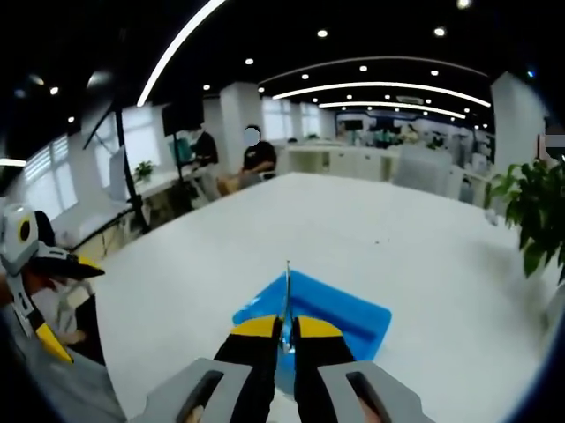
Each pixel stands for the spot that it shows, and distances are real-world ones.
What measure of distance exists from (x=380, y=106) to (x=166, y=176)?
5.85 metres

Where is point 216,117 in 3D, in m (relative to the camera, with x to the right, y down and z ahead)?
(-1.579, -2.458, 3.608)

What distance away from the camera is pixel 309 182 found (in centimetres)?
92.6

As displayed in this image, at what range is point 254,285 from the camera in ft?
1.09

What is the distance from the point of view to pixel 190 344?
0.705 feet

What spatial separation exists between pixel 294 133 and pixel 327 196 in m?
4.95

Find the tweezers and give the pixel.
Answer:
[287, 295]

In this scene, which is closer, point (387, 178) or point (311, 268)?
point (311, 268)

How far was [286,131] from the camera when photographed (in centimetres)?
480.7

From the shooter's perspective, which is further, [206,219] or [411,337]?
[206,219]

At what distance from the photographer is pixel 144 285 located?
32.7 centimetres

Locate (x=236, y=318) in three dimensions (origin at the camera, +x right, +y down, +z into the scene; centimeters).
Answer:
(-6.2, 12.0, 20.9)

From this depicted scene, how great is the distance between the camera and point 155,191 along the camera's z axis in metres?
1.60

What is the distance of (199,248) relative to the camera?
462 mm

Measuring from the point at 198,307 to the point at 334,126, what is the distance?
21.770 ft

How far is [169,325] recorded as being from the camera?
0.24 m

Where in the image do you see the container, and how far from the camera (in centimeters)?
(362,322), 21.7 centimeters

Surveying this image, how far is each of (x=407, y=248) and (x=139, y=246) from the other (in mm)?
797

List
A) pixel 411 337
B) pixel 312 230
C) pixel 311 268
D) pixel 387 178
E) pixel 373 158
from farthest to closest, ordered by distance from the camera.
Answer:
1. pixel 387 178
2. pixel 373 158
3. pixel 312 230
4. pixel 311 268
5. pixel 411 337
